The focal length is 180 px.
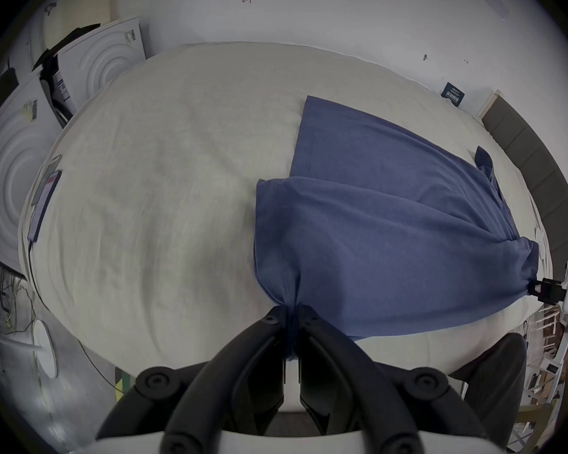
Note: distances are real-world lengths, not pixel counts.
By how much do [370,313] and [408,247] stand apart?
8.7 cm

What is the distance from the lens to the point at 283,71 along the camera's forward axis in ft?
1.11

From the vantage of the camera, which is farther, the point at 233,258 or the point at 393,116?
the point at 393,116

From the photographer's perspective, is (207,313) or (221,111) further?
(221,111)

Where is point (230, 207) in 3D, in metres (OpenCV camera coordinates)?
(-0.056, -0.020, 0.186)

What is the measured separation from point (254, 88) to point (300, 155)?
0.661 feet

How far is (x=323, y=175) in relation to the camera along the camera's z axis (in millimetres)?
203

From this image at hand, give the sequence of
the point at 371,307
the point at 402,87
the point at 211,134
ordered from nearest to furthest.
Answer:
the point at 371,307, the point at 211,134, the point at 402,87

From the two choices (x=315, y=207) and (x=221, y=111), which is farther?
(x=221, y=111)

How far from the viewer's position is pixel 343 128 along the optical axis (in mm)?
233

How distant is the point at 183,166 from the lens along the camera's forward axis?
0.20 metres

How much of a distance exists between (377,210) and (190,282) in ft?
0.67

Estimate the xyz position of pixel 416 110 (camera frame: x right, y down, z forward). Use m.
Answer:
(0.356, -0.321, 0.350)

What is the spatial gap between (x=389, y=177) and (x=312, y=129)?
0.404ft

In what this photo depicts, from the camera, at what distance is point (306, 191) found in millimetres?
174

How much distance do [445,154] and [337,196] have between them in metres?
0.28

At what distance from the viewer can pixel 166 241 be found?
0.556 feet

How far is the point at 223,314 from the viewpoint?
0.510 feet

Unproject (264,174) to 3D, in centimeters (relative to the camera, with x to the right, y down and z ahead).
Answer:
(-2.2, -5.9, 19.9)

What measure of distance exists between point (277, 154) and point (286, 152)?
13mm

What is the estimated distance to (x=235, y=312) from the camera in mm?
157

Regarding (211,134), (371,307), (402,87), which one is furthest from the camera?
(402,87)

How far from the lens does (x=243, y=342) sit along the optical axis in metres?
0.07
